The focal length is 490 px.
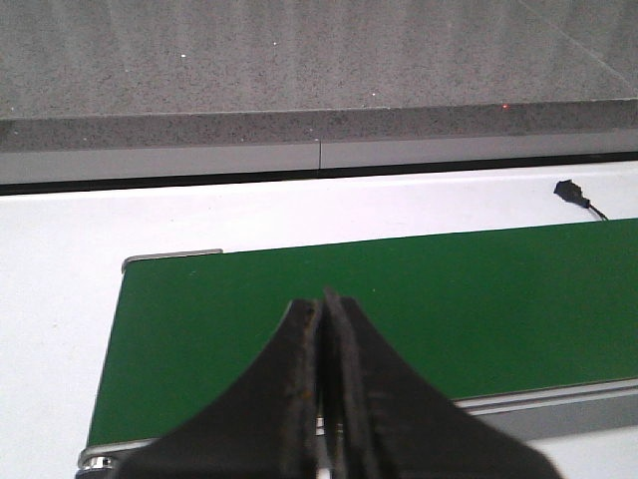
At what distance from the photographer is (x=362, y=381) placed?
3.03 inches

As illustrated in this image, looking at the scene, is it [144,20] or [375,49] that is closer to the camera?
[375,49]

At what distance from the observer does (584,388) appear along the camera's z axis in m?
0.320

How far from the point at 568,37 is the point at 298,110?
443 mm

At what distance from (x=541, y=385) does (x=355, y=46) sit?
1.649 ft

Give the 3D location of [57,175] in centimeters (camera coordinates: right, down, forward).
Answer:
(-30.3, -4.9, 57.0)

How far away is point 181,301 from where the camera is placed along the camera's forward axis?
0.367 m

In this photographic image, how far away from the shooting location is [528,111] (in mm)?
568

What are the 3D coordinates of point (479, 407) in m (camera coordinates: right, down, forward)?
(0.102, 0.122, 0.315)

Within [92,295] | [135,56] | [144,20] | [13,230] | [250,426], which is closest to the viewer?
[250,426]

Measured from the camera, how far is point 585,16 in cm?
77.8

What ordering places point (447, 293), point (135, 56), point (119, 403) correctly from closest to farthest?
point (119, 403)
point (447, 293)
point (135, 56)

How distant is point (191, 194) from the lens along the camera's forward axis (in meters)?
0.576

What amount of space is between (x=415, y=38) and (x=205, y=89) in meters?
0.317

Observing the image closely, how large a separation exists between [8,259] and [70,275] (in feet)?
0.234

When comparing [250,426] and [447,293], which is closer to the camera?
[250,426]

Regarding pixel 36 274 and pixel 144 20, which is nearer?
pixel 36 274

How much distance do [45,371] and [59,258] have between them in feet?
0.432

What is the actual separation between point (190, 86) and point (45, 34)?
0.271 metres

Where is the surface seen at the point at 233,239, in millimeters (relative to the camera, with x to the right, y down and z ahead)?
(-91, 24, 518)

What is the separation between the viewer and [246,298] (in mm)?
370

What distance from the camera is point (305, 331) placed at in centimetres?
9.7

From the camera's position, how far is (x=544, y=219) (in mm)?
553
